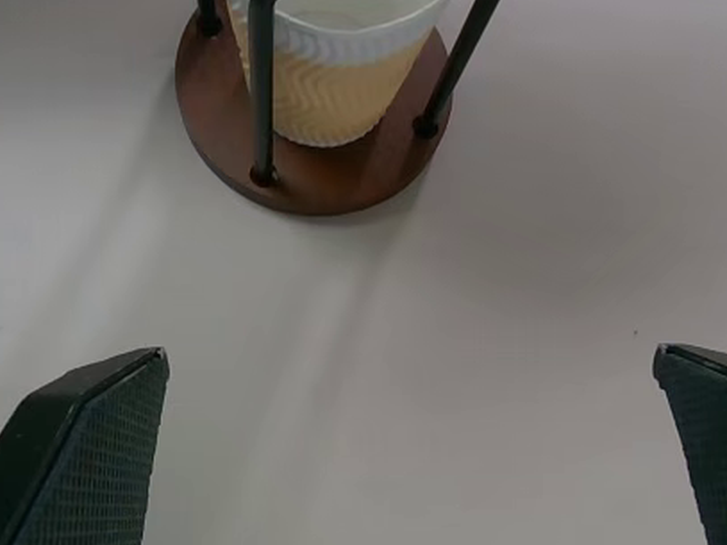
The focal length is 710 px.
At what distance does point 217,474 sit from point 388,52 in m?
0.14

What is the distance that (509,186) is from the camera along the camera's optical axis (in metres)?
0.28

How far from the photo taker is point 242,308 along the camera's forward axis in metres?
0.25

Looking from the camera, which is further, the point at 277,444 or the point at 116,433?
the point at 277,444

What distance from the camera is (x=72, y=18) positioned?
272 mm

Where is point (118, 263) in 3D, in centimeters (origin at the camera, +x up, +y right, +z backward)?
(0.3, -8.7, -24.7)

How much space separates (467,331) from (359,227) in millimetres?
55

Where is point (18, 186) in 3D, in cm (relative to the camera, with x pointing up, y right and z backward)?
(3.1, -12.5, -25.1)

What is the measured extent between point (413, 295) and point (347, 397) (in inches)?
1.77

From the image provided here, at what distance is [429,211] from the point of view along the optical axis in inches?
10.52

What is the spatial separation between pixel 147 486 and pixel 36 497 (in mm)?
31

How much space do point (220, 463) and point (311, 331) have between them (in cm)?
5.5

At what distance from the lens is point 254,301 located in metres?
0.25

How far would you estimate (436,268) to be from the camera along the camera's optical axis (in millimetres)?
263

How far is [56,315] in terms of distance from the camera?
0.24 metres

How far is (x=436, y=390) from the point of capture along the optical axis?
25.0 centimetres

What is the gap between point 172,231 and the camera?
0.25 m

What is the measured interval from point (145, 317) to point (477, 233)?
0.411ft

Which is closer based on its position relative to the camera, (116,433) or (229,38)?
(116,433)

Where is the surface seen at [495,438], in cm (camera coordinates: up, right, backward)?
(-5.9, 4.6, -24.8)

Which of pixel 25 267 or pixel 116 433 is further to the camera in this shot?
pixel 25 267
